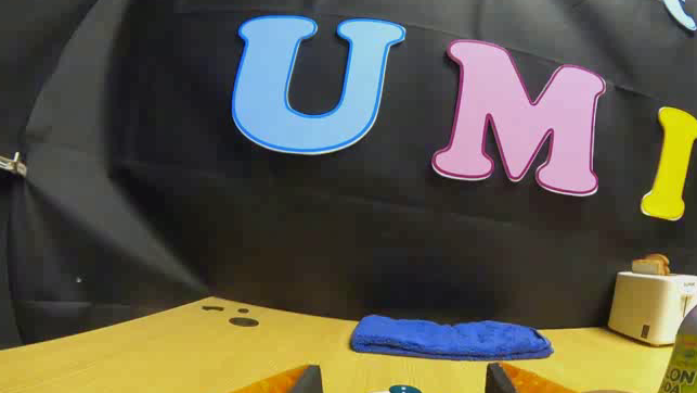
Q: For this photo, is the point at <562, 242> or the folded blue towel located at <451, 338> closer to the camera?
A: folded blue towel located at <451, 338>
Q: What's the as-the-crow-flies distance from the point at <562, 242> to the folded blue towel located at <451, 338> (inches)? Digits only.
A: 14.2
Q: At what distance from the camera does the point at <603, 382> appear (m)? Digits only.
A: 0.333
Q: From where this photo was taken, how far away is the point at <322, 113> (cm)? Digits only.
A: 70.6
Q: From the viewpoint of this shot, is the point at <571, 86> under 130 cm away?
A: yes
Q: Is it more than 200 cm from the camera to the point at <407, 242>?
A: no
